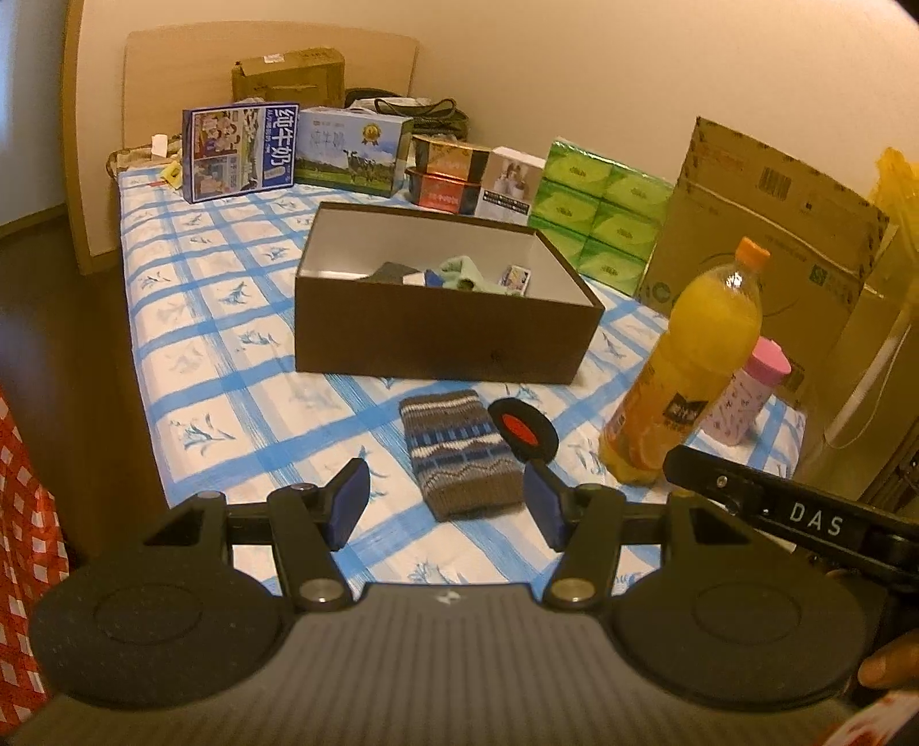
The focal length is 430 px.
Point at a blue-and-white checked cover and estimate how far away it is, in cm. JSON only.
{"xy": [244, 426], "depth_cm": 37.8}
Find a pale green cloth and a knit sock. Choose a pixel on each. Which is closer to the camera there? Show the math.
Pale green cloth: at (458, 273), depth: about 59.2 cm
Knit sock: at (464, 467), depth: about 37.1 cm
Compare the depths: 37.1 < 59.2
Closer: knit sock
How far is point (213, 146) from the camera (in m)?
0.762
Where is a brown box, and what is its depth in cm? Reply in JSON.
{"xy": [352, 327], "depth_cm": 43.0}
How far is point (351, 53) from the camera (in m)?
1.491
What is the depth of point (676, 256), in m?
0.711
